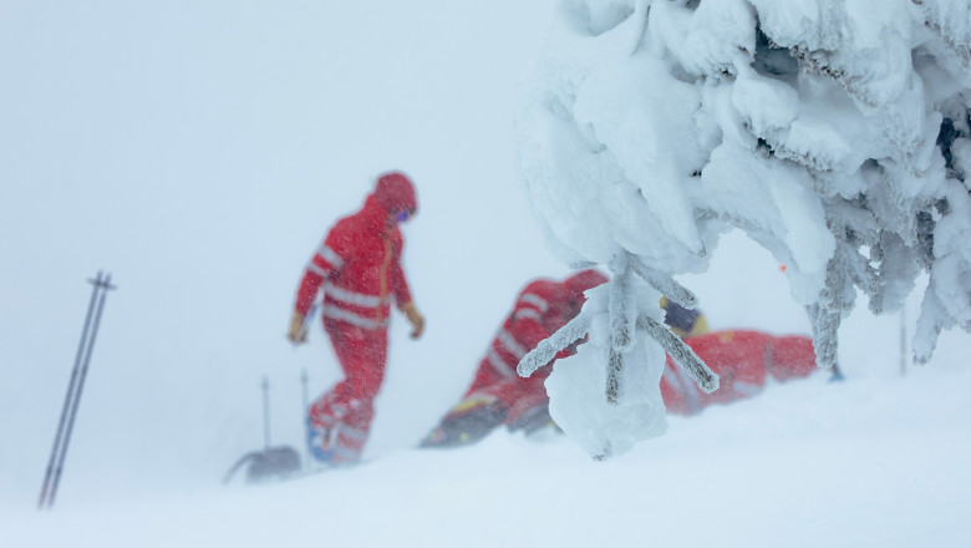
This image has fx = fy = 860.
Q1. Let me know the depth of the person walking in snow at 357,314. Measure in centimeters. Digits only.
A1. 456

Q2. Compare the depth of the red hooded jacket at 361,262 and the point at 966,267. Which is farther?
A2. red hooded jacket at 361,262

Q3. Work out how far the point at 578,381 is from the camera's viewpoint. Measure in centimeters. Digits only.
A3. 232

